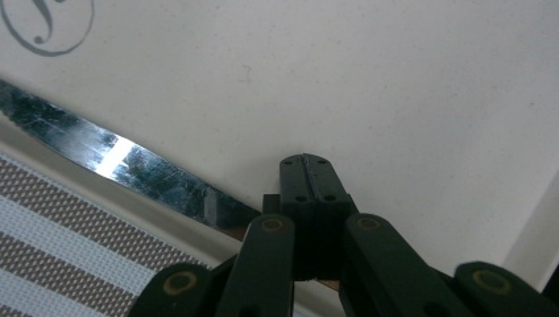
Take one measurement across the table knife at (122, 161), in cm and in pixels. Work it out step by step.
True size ≈ 1.6 cm
Edges: (114, 181), (132, 141)
Size in pixels = √((132 − 114)² + (181 − 141)²) = 44 px
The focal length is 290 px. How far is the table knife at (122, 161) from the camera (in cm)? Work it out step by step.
Depth = focal length × true size / size in pixels = 290 × 1.6 / 44 = 10.5 cm
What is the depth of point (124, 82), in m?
0.10
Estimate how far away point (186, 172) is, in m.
0.11
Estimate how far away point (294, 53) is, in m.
0.11
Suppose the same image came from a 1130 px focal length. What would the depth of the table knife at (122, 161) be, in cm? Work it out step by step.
Depth = focal length × true size / size in pixels = 1130 × 1.6 / 44 = 41.1 cm
